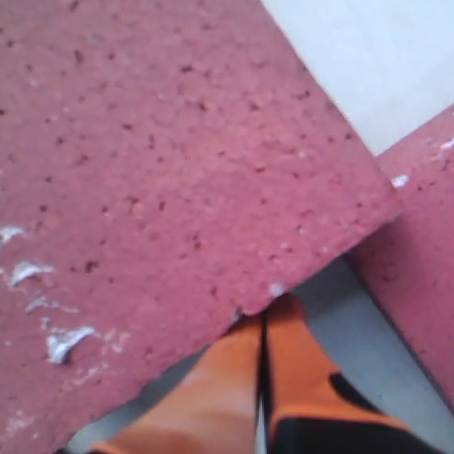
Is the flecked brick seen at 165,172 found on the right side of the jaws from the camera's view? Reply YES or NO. NO.
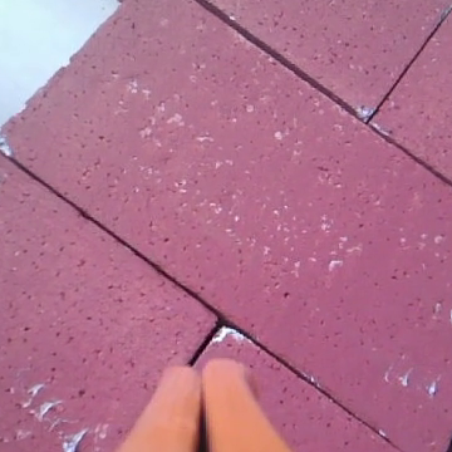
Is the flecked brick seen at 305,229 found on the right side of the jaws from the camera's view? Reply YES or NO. YES.
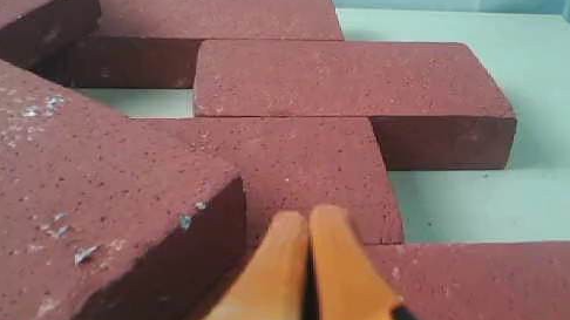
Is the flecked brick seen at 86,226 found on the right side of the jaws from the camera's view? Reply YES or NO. NO.
